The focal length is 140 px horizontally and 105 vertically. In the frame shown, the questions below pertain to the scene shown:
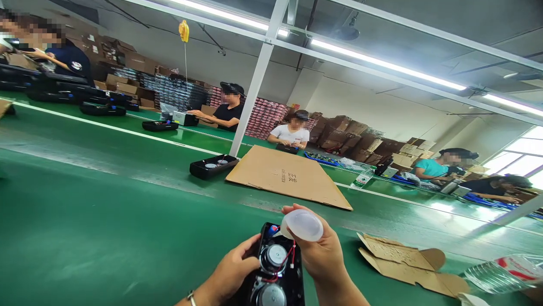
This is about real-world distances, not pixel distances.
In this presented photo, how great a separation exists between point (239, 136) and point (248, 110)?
192 mm

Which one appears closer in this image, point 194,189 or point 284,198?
point 194,189

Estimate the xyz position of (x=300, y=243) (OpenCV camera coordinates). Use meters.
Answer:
(0.043, 0.175, 0.196)

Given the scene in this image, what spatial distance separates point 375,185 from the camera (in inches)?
58.28

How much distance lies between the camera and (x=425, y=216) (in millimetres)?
829

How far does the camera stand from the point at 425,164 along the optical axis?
2.012m

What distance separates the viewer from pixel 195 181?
1.837 ft

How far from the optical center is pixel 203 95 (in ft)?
11.926

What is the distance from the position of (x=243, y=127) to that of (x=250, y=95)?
0.688 feet

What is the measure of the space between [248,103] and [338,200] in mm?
795

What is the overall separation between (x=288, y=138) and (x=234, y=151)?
862 mm

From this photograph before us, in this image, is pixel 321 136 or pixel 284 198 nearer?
pixel 284 198

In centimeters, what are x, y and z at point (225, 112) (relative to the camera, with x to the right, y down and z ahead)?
(-50.9, -59.3, 152.3)

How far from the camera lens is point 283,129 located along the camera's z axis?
1524 millimetres

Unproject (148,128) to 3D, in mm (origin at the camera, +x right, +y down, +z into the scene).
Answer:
(-858, -226, 955)

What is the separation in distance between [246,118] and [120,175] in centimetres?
58.7

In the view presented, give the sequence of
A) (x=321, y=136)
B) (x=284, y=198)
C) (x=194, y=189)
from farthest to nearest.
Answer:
1. (x=321, y=136)
2. (x=284, y=198)
3. (x=194, y=189)

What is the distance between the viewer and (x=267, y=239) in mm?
345

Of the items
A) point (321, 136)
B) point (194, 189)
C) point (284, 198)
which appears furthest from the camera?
point (321, 136)

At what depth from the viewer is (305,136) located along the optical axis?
1594mm

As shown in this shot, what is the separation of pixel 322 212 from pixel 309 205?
2.49 inches

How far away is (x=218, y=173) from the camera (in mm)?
623
